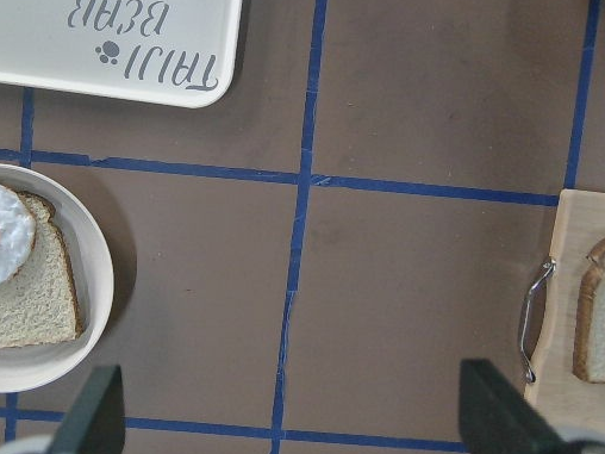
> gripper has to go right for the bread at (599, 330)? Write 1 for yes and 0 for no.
1
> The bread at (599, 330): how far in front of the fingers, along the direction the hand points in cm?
31.0 centimeters
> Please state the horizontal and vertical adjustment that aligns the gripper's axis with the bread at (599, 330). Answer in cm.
right: 29.4 centimeters; down: 11.2 centimeters
